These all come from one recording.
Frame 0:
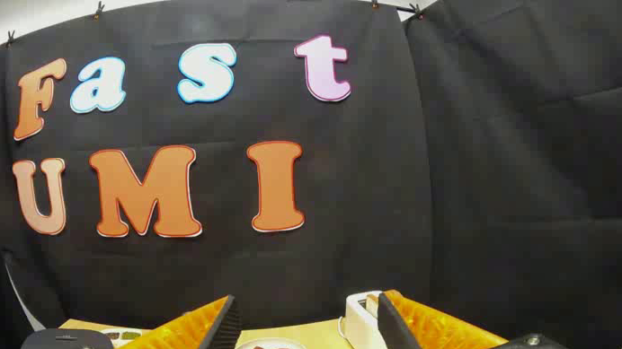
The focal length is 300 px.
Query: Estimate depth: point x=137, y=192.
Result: It's about 748mm away.
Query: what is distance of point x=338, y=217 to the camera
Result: 903mm or so.
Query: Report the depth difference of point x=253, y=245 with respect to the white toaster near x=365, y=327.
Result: Something like 280mm.
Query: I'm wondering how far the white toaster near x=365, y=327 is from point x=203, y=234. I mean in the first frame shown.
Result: approx 538mm
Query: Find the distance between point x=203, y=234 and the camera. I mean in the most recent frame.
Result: 804mm from the camera.
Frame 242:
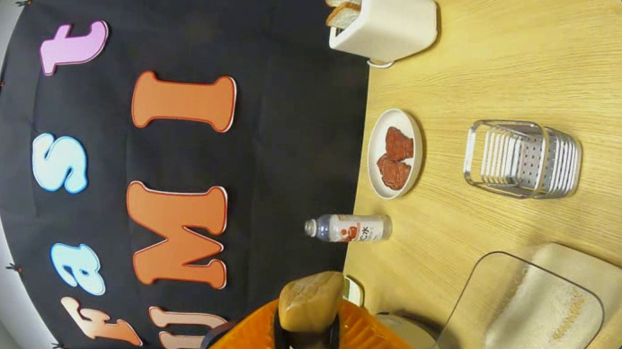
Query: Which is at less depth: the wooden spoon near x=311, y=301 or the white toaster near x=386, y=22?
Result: That would be the wooden spoon.
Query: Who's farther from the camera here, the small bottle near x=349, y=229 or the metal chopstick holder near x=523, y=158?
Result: Looks like the small bottle.
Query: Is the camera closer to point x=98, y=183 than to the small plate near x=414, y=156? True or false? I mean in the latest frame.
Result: false
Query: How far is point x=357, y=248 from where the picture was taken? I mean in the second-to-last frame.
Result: It's about 913mm away.
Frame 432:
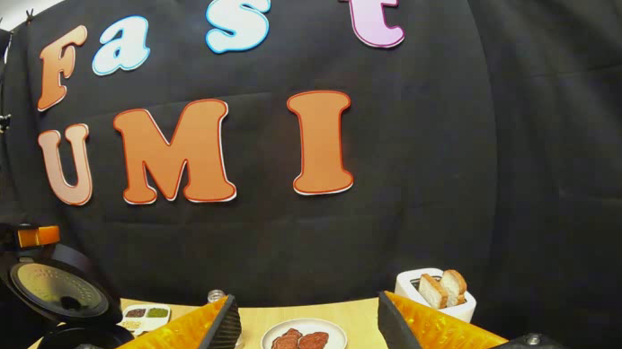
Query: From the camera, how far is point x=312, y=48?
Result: It's 710mm away.
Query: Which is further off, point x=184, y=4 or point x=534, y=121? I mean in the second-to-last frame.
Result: My answer is point x=184, y=4.
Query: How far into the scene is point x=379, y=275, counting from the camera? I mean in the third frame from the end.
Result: Depth: 928mm.
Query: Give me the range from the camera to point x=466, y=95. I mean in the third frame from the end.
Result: Roughly 820mm.
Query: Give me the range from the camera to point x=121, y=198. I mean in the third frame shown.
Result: The depth is 732mm.
